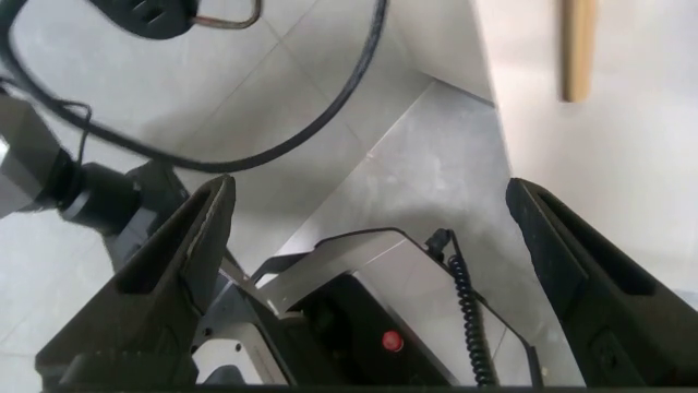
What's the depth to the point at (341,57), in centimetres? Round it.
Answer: 78 cm
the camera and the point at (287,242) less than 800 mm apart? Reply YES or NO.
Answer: NO
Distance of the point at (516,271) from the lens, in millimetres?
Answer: 680 mm
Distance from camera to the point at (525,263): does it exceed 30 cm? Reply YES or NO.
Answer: YES
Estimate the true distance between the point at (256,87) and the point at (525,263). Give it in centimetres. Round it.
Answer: 63 cm
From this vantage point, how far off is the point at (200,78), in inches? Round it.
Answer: 25 in
